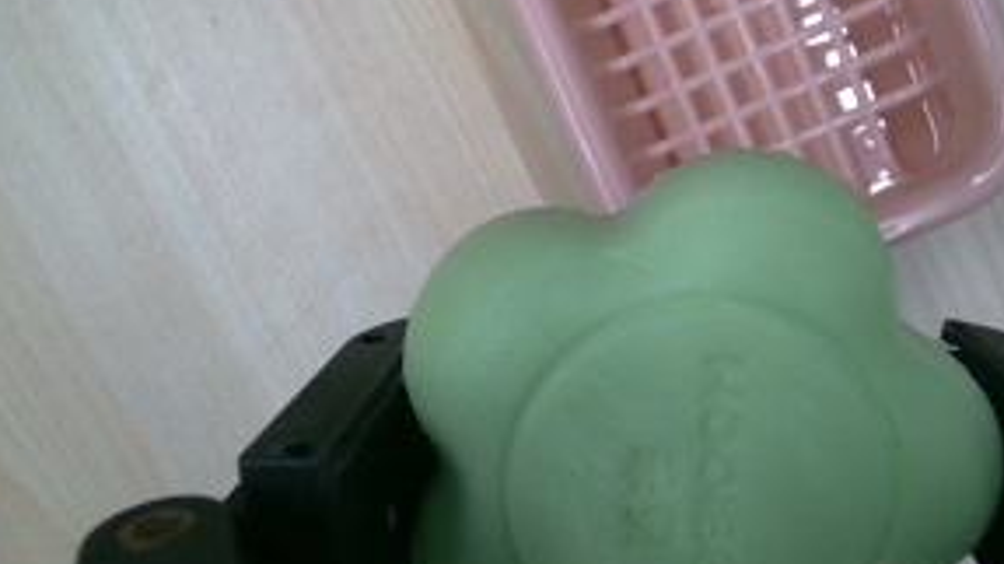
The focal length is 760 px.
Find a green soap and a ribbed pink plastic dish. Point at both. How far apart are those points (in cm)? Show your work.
Green soap: pixel (722, 474), depth ≈ 6.0 cm
Ribbed pink plastic dish: pixel (753, 19), depth ≈ 16.0 cm
Gap in the image plane ≈ 7.7 cm
Depth gap = 16.0 − 6.0 = 10.0 cm
Distance = √(gap in the image plane² + depth gap²) = √(7.7² + 10.0²) = 12.6 cm
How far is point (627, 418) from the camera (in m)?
0.060
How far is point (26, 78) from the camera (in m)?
0.177
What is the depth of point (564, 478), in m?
0.062
